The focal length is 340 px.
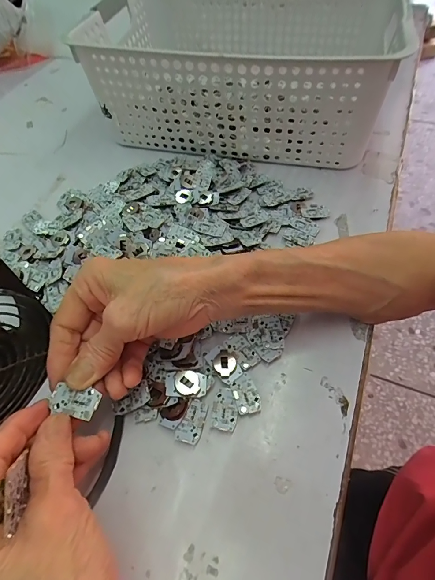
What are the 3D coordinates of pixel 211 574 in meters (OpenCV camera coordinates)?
(-0.003, 0.162, 0.203)

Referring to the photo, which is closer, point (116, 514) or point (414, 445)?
point (116, 514)

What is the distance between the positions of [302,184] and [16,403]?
33.6cm

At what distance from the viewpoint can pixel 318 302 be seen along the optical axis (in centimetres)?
24.9

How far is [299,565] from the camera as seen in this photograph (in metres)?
0.203

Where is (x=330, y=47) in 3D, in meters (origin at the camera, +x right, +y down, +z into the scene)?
(0.178, -0.382, 0.523)

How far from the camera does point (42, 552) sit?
15.2 centimetres

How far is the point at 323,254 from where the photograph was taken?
246 mm

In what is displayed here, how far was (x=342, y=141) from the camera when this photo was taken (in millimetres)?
362

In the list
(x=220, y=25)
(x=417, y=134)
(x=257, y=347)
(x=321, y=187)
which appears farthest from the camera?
(x=417, y=134)

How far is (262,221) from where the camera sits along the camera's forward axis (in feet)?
1.116

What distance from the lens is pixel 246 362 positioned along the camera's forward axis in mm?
266

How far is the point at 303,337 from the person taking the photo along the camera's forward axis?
0.278 meters

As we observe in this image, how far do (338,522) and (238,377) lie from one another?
0.105 meters

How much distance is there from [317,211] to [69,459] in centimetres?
29.8

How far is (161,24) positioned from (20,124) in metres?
0.264

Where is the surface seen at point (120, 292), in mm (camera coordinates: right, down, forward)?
(-58, 2, 206)

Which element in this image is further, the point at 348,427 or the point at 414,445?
the point at 414,445

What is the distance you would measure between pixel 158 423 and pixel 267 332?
0.350 ft

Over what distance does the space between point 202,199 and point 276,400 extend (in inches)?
8.16

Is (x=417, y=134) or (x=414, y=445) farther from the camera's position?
(x=417, y=134)

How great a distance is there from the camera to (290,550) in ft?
0.679

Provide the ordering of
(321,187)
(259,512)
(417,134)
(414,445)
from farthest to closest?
(417,134)
(414,445)
(321,187)
(259,512)
